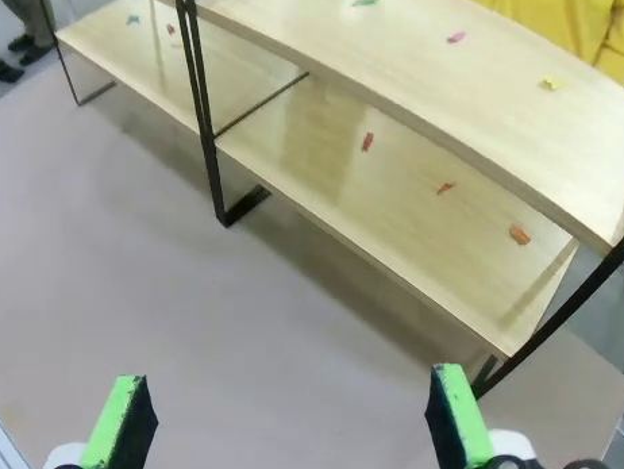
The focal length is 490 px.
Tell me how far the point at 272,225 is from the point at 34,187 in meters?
0.40

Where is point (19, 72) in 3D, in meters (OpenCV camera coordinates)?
(-1.465, -0.834, 2.063)

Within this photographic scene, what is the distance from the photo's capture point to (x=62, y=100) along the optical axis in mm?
826

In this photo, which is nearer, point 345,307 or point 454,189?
point 454,189

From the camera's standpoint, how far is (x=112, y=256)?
2.099ft

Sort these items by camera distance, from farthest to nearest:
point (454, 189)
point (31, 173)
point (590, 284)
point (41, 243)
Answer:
point (31, 173), point (41, 243), point (454, 189), point (590, 284)

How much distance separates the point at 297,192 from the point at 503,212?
225 mm

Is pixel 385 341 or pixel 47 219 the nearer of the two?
pixel 385 341

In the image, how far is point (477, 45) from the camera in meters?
0.38

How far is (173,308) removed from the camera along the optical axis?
1.970ft

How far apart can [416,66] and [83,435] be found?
52.6 centimetres

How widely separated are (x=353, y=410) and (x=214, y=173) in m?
0.33

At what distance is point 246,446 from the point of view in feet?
1.67

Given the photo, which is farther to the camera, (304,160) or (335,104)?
(335,104)

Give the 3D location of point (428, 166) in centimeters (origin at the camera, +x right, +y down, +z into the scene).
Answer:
(13.3, -7.6, 53.9)

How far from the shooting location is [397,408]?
54.1 centimetres

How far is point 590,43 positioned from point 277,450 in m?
0.71

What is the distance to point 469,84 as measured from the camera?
1.135 feet

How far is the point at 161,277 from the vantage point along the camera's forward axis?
0.62m

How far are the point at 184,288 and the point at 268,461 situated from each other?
24.7cm

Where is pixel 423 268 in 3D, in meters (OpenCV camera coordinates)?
(0.108, 0.032, 0.461)

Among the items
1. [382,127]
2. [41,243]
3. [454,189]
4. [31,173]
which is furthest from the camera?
[31,173]

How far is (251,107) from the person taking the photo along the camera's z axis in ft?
1.92
